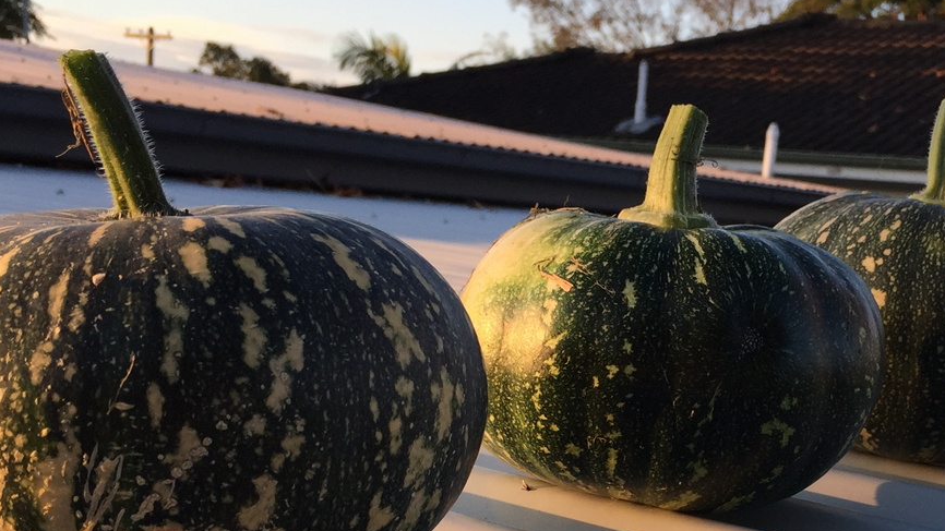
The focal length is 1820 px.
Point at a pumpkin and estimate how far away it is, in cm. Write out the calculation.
Location: (672, 347)
Edges: (463, 300), (878, 386)
Span in the image = √((878 - 463)² + (386 - 300)²) = 424 px
Physical span ≈ 22.5 cm
Distance = focal length · physical span / span in the image = 1820 · 22.5 / 424 = 96.6 cm
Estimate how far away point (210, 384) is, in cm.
84.3
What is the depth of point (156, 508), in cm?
84.2
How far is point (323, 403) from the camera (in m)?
0.852
